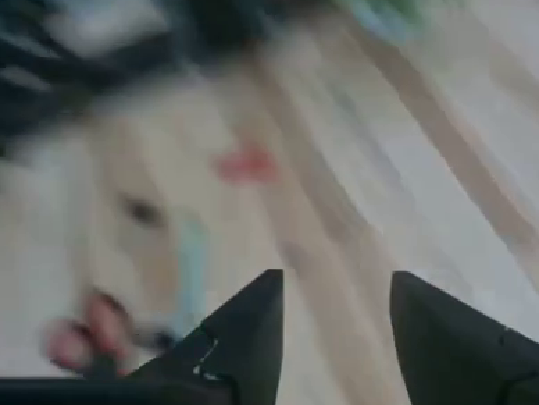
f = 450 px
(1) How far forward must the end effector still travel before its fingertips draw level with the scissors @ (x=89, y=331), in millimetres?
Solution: 245
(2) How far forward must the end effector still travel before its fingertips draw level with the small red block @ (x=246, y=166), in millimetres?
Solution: 354
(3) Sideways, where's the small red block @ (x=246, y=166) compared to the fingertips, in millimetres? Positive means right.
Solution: -62
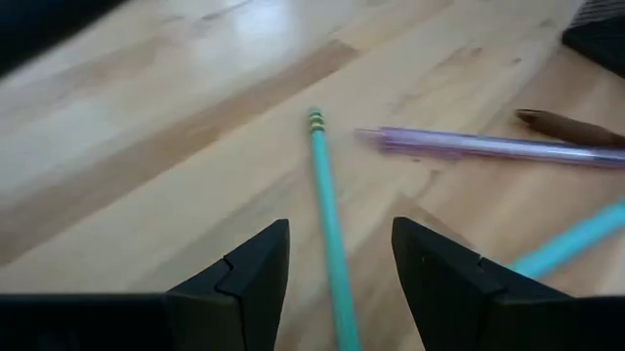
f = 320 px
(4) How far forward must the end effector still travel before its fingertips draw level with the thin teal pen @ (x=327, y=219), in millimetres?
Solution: 31
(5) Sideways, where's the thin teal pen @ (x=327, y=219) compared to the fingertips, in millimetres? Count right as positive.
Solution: -5
